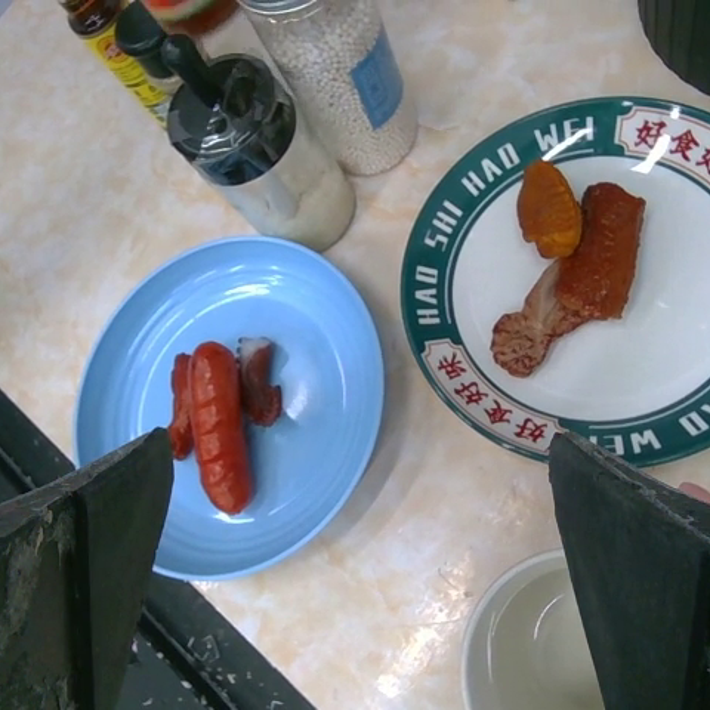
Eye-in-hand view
Prompt: Would nudging the camera leftward bring the green-rimmed plate located at (660, 377) closer to the middle of the view?
[A] yes [B] no
Response: B

Prompt: Should a rope on the green-rimmed plate located at (660, 377) be pulled rightwards to centre it in the frame?
[A] yes [B] no
Response: B

